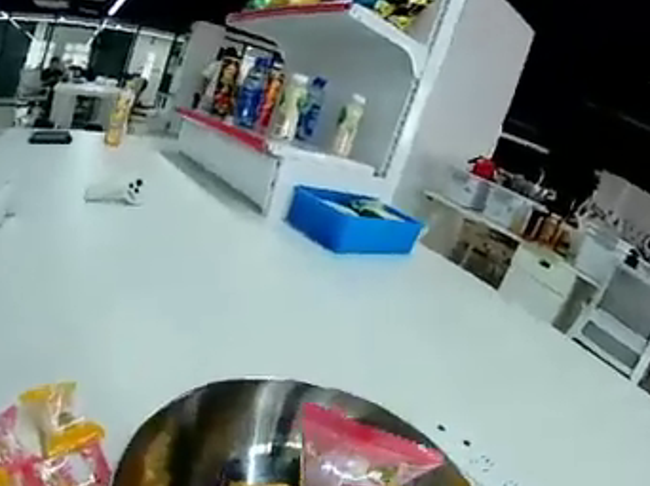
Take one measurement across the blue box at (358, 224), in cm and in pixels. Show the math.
True size ≈ 31.7 cm
Endpoints: (287, 213), (419, 235)
Apparent size = √((419 − 287)² + (235 − 213)²) = 134 px
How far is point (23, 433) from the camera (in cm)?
20.3
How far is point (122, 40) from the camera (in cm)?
496.0
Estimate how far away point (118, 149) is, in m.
1.121
